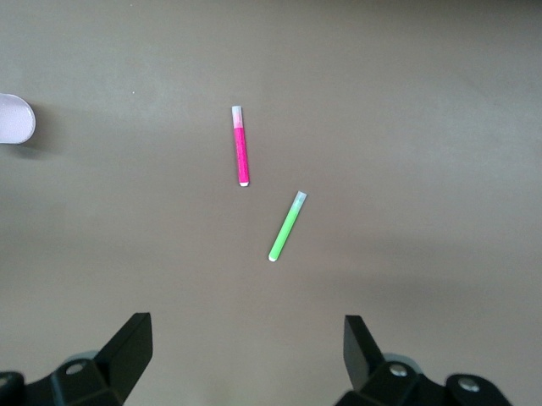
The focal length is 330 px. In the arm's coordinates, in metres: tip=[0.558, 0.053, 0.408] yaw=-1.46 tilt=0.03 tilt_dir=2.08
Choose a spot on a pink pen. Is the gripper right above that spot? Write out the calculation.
Pink pen: pixel (235, 110)
Going straight down, the gripper lands at: (271, 208)
Offset right in the picture ≈ -0.057 m
Offset up in the picture ≈ 0.164 m
Picture right, in the arm's axes = (cos(yaw), sin(yaw)) = (cos(-1.46), sin(-1.46)) = (0.111, -0.994)
Picture up, in the arm's axes = (-sin(yaw), cos(yaw)) = (0.994, 0.111)
Move = offset right × picture right + offset up × picture up = -0.057 × (0.111, -0.994) + 0.164 × (0.994, 0.111) = (0.157, 0.075) m
Target = tip + move = (0.558, 0.053) + (0.157, 0.075) = (0.715, 0.128) m
Distance to move = √(0.157² + 0.075²) = 0.174 m
Lined up (within 0.02 m)? 0.174 ≥ 0.02, so no
